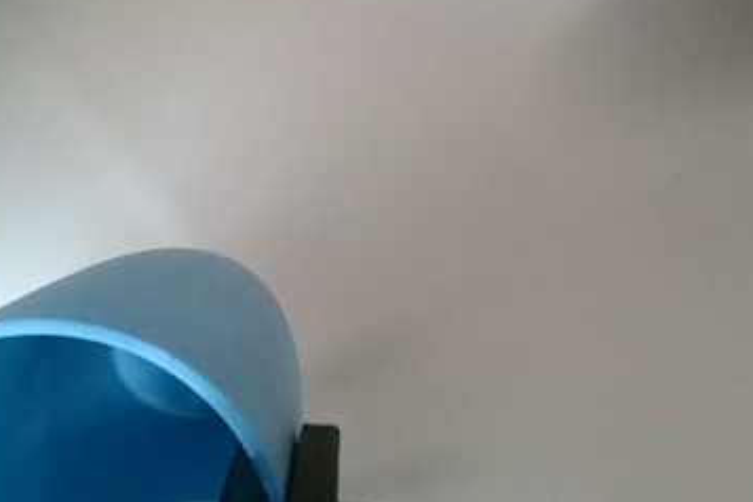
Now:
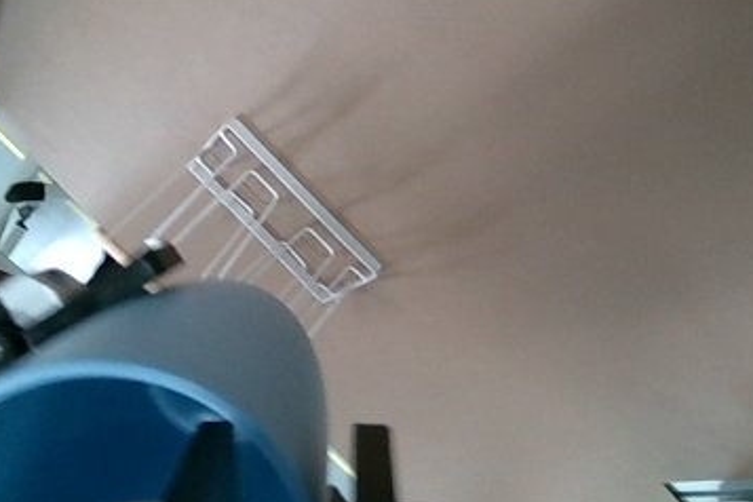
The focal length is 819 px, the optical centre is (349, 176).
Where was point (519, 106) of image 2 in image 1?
[338, 380]
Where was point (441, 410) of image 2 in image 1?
out of view
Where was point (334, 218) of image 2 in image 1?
hidden
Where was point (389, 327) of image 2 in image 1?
out of view
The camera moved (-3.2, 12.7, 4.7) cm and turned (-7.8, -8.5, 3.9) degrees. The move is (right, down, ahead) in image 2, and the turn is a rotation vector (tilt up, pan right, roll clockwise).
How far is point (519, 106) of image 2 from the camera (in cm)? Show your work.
Same point in image 1: (338, 380)
Lens distortion: small
Corrected for the turn = (338, 380) rotated by (7.8, 8.5, -3.9) degrees = (469, 262)
Disparity in y = 262 - 106 = 156 px
Pixels from centre = 262 - 176 = 86 px
Depth = (focal length * move down - pixels from centre * move ahead) / disparity = (819 * 12.7 - 86 * 4.7) / 156 = (10401.3 - 404.2) / 156 = 9997.1 / 156 = 64.1 cm
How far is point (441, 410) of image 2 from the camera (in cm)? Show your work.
Same point in image 1: out of view, so can't triangulate
Depth by eye ≈ 103.5 cm
